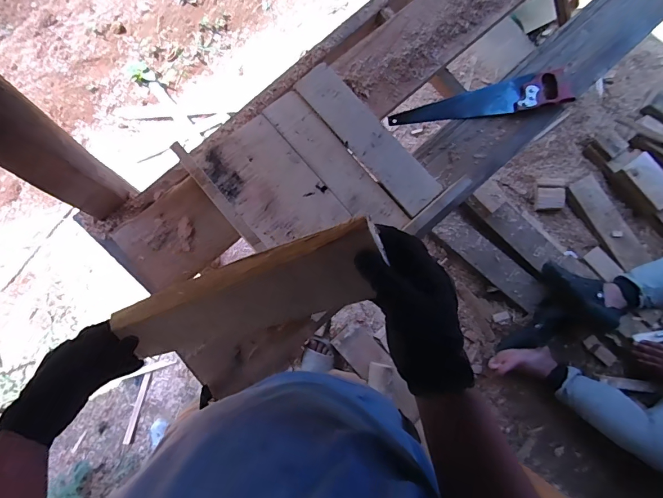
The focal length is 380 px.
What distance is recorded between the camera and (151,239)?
0.769 metres

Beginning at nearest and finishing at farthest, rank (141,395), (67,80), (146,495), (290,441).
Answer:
(146,495), (290,441), (141,395), (67,80)

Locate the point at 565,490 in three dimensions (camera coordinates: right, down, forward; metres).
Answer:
(0.801, 0.824, 1.303)

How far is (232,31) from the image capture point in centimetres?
229.7

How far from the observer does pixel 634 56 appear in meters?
1.664

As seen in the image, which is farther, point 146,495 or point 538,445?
point 538,445

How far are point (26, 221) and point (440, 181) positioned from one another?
2.035 meters

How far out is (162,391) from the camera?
4.968ft

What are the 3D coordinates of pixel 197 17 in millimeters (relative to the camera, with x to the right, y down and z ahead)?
(-782, -1350, 2222)

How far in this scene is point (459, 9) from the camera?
2.959ft

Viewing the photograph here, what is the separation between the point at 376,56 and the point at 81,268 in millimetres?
1630

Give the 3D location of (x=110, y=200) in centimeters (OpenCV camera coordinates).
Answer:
(-43.9, -9.5, 75.6)

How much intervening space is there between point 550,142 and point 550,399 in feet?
3.332

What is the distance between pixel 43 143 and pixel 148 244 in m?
0.264

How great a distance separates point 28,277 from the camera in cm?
176.6

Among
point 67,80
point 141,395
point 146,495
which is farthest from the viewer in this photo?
point 67,80

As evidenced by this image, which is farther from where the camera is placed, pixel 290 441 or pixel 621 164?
pixel 621 164

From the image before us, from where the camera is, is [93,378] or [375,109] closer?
[93,378]

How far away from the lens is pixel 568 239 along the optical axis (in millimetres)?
1505

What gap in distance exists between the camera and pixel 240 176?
78.7 cm

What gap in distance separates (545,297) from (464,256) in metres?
0.313

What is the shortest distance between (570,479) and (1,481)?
156.9 cm

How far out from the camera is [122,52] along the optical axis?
208.3 centimetres
